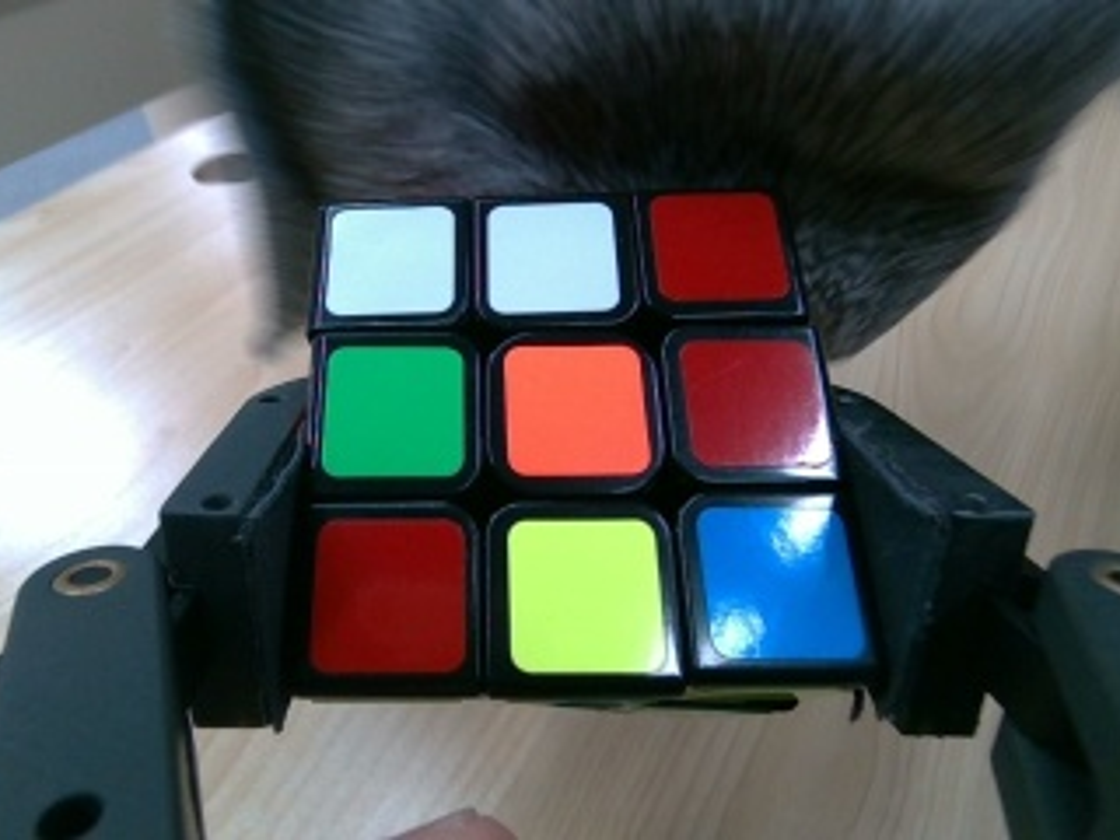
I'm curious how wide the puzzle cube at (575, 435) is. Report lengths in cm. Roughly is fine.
6 cm.
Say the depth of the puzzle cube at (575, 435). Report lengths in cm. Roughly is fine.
9 cm.
